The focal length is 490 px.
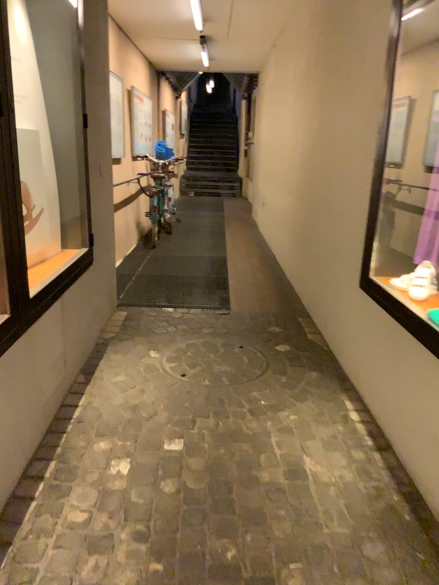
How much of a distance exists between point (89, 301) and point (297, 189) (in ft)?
8.08

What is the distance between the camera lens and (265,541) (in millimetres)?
1629

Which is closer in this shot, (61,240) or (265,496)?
(265,496)

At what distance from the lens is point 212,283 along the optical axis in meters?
4.61

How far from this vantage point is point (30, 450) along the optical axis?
1.94 metres

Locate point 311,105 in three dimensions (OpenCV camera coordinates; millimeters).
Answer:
(772, -1512, 4074)

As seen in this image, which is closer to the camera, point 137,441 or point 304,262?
point 137,441

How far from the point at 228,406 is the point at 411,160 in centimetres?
150

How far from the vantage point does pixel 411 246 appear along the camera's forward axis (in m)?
2.41

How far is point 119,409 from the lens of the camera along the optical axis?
239 centimetres

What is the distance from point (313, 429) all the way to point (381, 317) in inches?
24.6

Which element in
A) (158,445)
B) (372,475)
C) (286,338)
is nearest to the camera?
(372,475)

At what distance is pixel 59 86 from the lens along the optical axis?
8.70 feet

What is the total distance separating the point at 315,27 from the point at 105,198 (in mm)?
2395

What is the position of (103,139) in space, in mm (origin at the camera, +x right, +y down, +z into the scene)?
(-672, -852, 2832)

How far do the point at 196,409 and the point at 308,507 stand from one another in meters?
0.79

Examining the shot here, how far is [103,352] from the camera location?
305cm

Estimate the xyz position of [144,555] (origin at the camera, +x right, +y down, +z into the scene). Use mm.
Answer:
(-236, 855, 1547)

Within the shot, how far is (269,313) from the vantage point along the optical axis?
3.87m

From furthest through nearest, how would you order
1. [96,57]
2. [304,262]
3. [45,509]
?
[304,262] > [96,57] > [45,509]

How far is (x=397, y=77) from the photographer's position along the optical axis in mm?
2334

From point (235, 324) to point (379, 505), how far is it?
1.92 metres

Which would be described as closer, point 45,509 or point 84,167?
point 45,509
